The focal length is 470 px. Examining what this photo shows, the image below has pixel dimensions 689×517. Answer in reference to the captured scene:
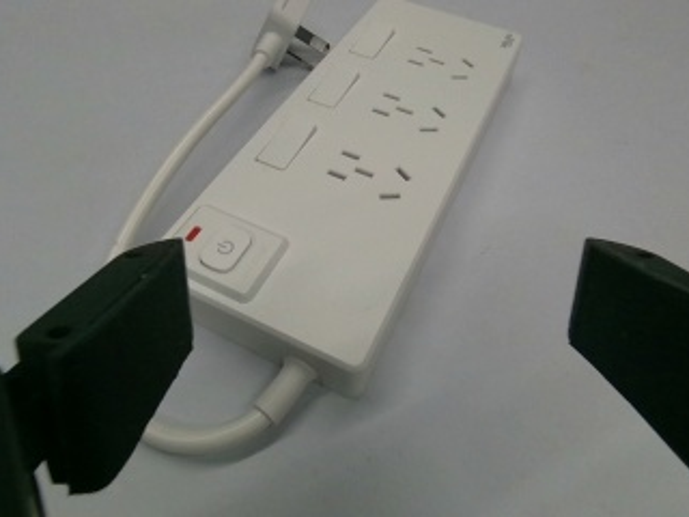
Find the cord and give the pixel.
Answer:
(222, 429)

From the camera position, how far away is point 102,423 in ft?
0.23

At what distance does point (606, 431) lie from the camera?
6.24 inches

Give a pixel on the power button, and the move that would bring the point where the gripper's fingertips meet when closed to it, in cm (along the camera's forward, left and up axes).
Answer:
[225, 257], offset (4.7, 5.3, 0.7)

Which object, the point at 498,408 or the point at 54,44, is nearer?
the point at 498,408

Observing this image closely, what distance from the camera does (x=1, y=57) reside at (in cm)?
26.1

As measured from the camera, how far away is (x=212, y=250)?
6.34 inches

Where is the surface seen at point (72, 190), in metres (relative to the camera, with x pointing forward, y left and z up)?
(0.209, 0.122, 0.030)

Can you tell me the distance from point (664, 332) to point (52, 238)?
0.695 feet

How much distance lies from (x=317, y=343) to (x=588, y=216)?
5.71 inches

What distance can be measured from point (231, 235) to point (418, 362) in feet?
0.27

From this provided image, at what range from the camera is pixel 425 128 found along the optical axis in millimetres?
205

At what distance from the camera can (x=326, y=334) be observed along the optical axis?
0.488 feet

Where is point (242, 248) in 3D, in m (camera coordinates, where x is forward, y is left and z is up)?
(0.162, 0.035, 0.003)

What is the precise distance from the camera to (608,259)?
89 mm

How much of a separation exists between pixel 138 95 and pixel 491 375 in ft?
0.73

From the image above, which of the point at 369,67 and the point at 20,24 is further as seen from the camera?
the point at 20,24

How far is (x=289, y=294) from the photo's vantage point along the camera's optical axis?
0.512 ft

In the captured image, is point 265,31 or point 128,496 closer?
point 128,496
